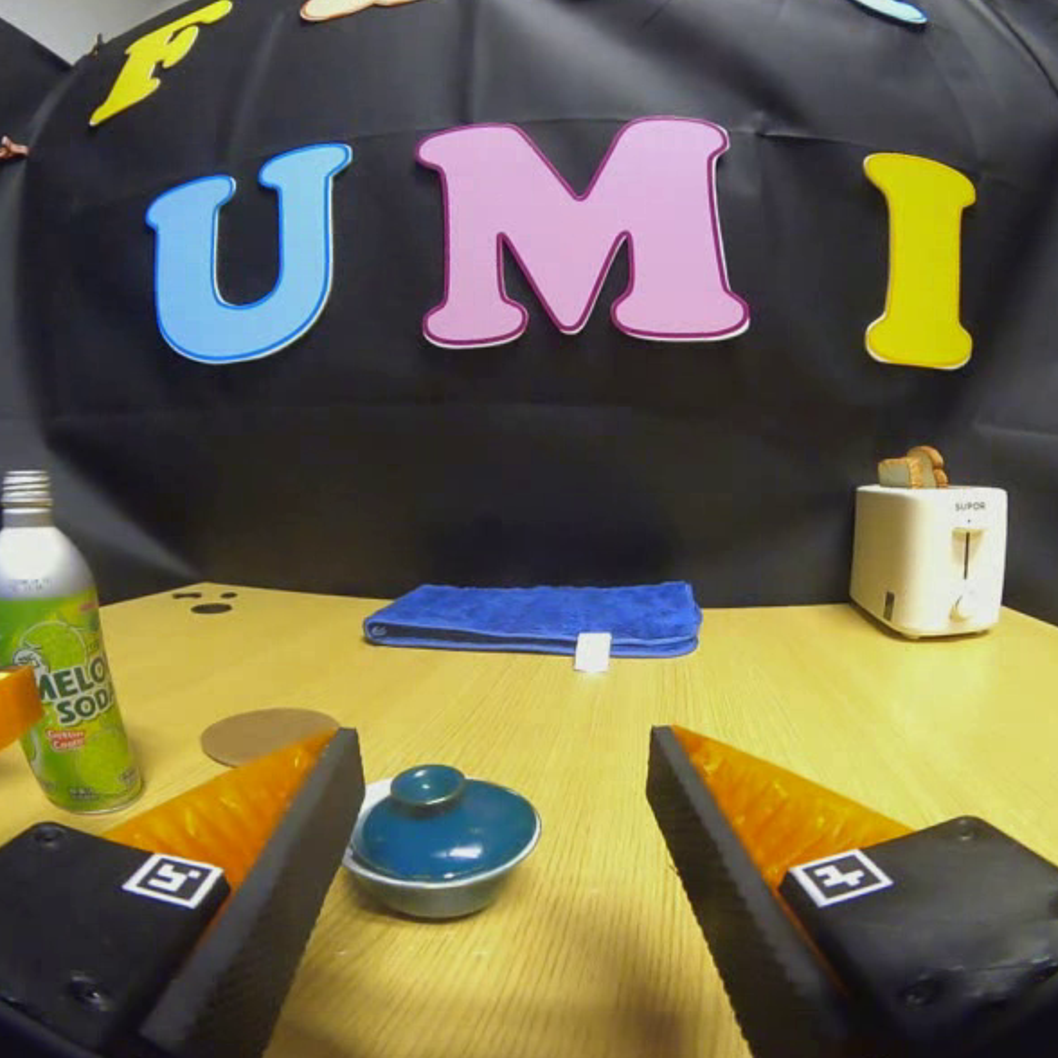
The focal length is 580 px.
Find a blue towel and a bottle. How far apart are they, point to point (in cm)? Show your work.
Blue towel: at (529, 619), depth ≈ 61.6 cm
Bottle: at (35, 583), depth ≈ 19.7 cm
Gap across the image ≈ 26.4 cm
Depth gap = 61.6 − 19.7 = 41.9 cm
Total distance = √(gap across the image² + depth gap²) = √(26.4² + 41.9²) = 49.5 cm
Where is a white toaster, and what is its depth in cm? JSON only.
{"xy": [929, 529], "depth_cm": 45.7}
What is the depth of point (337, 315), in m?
0.722
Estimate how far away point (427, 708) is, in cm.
42.1
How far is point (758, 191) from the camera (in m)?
0.560
